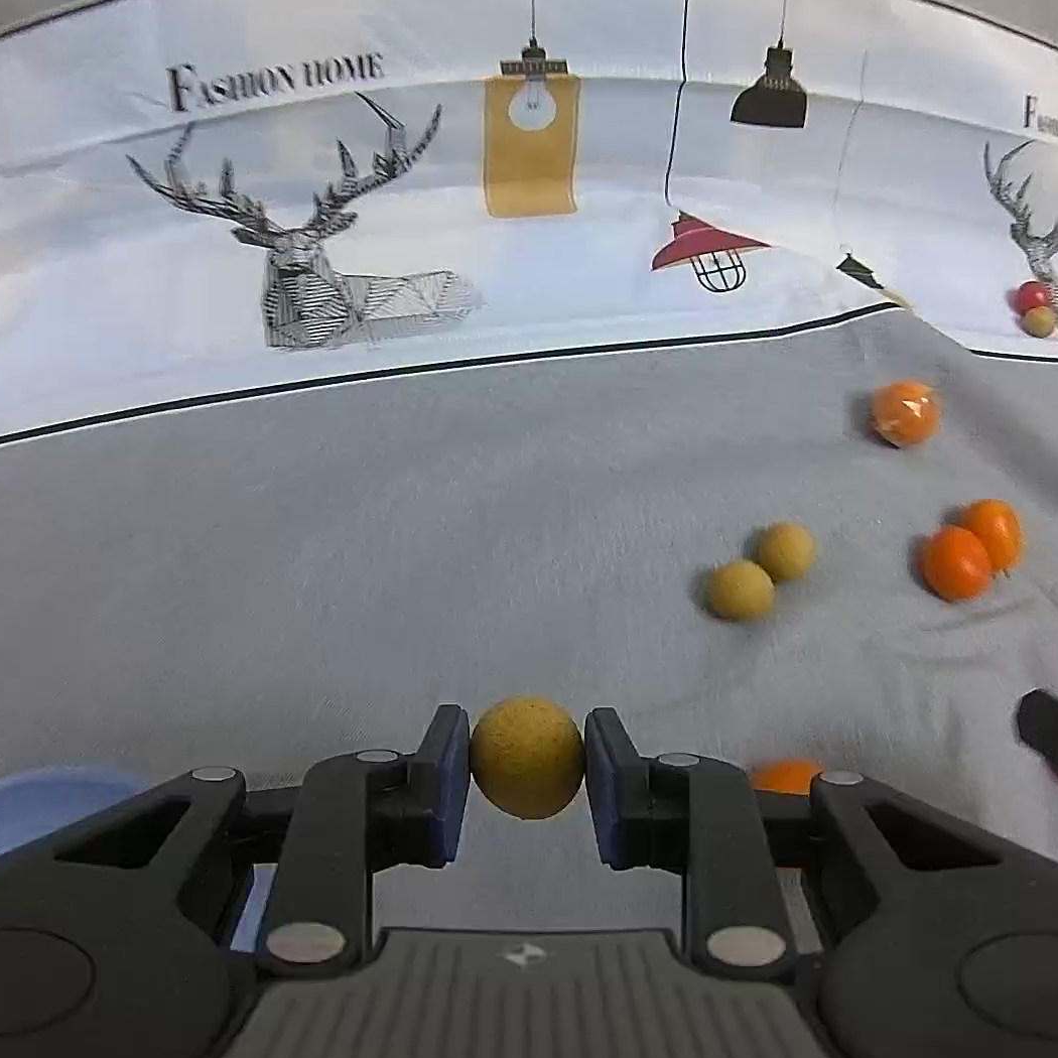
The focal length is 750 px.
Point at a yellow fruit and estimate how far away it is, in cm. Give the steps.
Pixel: (527, 754)
Edges: (526, 696), (526, 818)
Size in the image = 818 − 696 = 122 px
Real size ≈ 2.2 cm
Depth = focal length × real size / size in the image = 750 × 2.2 / 122 = 13.5 cm
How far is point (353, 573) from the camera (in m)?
0.31
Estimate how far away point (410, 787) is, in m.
0.10
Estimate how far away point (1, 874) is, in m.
0.06
